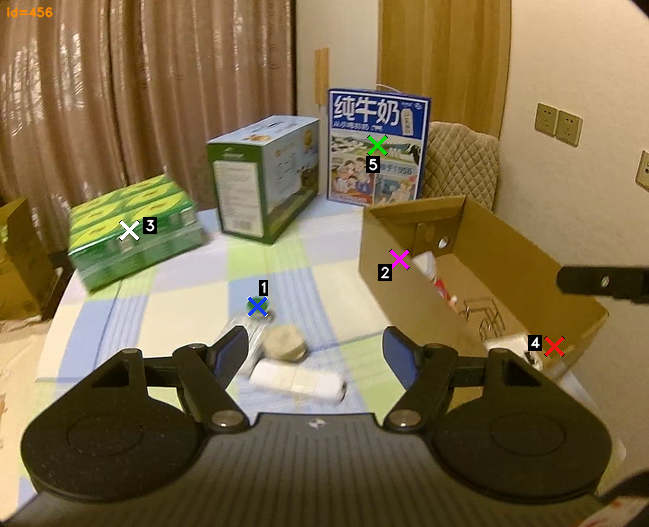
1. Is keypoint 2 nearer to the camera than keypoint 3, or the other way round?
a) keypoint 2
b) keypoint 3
a) keypoint 2
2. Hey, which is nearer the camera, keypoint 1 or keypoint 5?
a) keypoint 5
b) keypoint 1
b) keypoint 1
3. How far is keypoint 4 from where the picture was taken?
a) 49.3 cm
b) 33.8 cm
b) 33.8 cm
